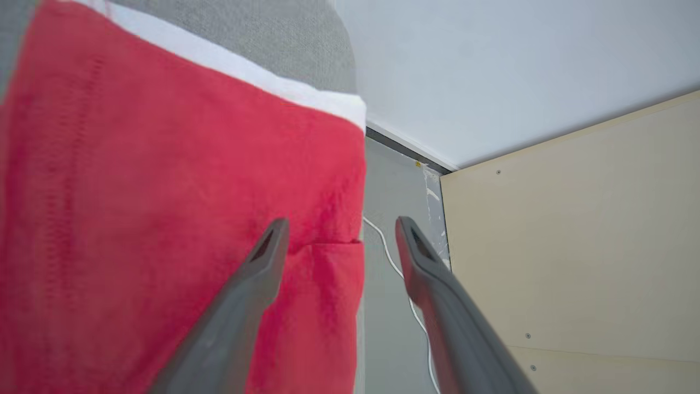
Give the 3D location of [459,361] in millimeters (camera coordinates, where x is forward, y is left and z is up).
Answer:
(59, -24, -32)

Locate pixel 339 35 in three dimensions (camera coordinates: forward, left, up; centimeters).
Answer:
(27.8, 1.1, 19.2)

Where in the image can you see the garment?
[163, 192]

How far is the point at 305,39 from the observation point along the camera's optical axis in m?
0.233

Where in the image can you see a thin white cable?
(390, 258)

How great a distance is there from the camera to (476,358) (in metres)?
0.057

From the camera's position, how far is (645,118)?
514 millimetres

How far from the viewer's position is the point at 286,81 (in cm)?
20.2

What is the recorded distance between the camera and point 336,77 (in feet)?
0.828

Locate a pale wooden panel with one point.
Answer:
(575, 229)

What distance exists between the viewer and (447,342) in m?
0.063

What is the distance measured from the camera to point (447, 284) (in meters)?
0.076

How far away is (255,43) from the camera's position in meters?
0.189

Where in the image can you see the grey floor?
[394,192]
